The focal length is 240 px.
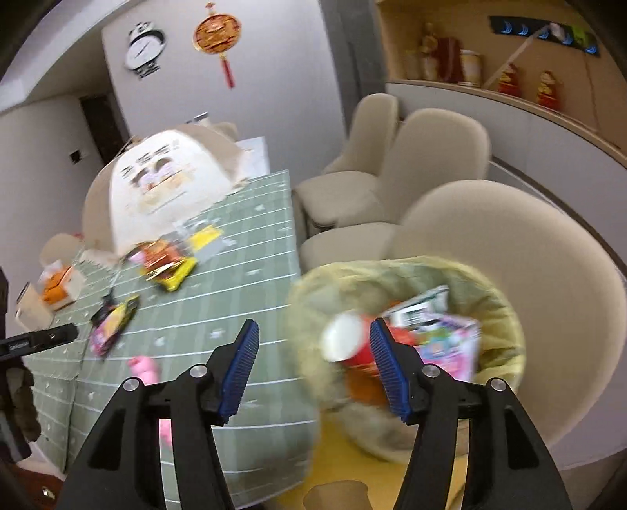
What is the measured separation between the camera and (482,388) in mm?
62

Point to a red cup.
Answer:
[349, 345]

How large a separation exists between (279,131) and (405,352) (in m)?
2.071

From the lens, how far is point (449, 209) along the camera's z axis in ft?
0.833

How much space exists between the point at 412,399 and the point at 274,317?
9.17 inches

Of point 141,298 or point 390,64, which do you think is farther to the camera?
point 390,64

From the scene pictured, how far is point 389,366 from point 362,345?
0.376ft

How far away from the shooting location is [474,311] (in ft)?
0.806

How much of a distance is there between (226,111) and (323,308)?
6.457ft

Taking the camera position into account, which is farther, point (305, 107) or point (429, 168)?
point (305, 107)

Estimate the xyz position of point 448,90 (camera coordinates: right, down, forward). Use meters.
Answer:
(0.466, -0.602, 0.578)

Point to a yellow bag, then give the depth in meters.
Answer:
[498,310], 0.209 meters

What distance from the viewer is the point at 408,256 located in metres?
0.305

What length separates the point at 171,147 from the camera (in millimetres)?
518

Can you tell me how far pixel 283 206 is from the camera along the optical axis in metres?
0.472

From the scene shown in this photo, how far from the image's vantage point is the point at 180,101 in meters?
1.406

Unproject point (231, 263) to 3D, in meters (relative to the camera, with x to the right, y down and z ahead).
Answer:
(-0.132, 0.000, 0.372)

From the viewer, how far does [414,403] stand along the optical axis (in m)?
0.062

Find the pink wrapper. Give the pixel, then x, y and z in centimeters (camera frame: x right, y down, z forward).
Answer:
(447,345), at (13.3, 8.1, 20.5)

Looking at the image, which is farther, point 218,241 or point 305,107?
point 305,107
